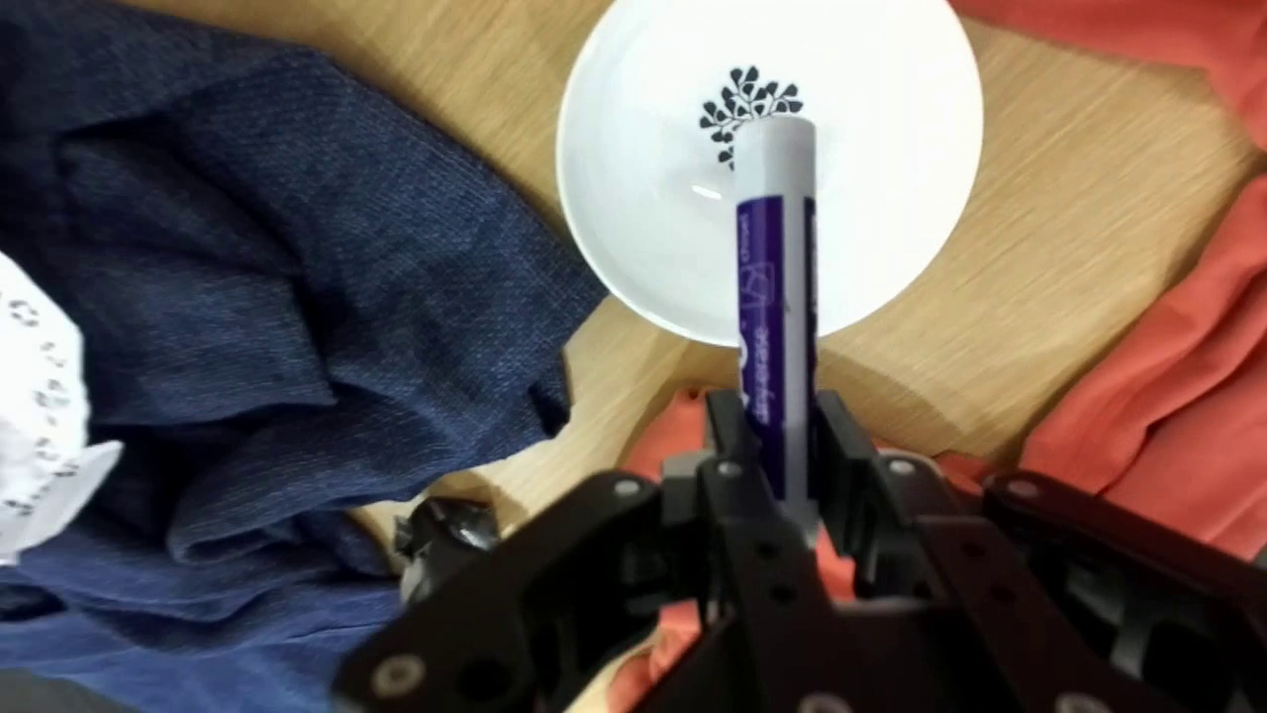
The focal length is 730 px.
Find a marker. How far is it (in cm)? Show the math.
Pixel: (767, 267)
Edges: (738, 325), (816, 325)
Span in pixels = 816 - 738 = 78 px
Physical span ≈ 1.6 cm
Distance from the camera = focal length · physical span / span in pixels = 730 · 1.6 / 78 = 15.0 cm
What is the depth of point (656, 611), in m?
0.125
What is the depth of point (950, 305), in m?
0.358
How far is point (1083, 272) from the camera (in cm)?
34.6
